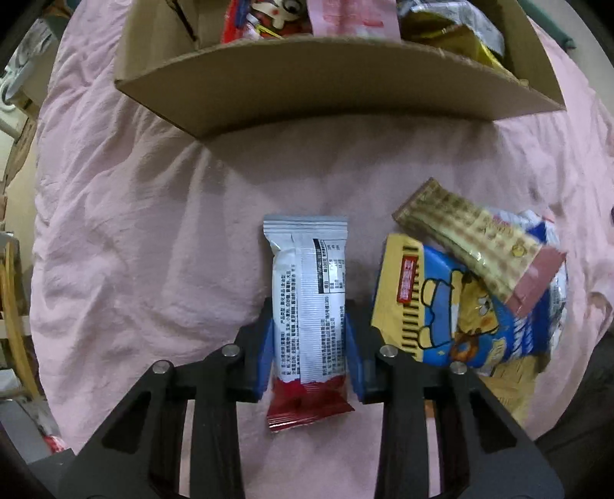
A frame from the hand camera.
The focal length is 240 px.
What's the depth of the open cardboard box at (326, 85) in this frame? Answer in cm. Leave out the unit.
9.2
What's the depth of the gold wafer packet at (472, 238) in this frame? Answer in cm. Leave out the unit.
9.0
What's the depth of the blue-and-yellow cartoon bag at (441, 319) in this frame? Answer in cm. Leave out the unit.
8.9
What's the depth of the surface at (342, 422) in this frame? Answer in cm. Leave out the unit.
10.1
